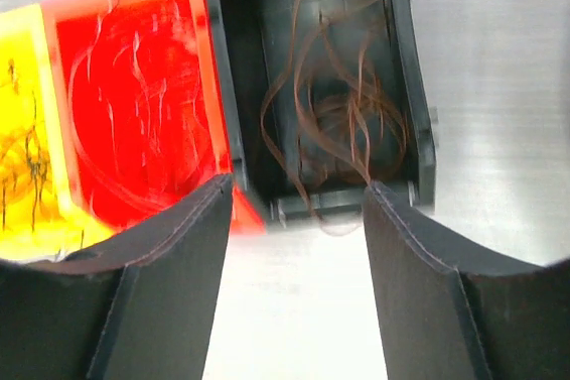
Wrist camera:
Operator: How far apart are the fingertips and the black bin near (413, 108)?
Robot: 10.1 cm.
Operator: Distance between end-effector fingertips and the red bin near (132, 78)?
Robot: 20.5 cm.
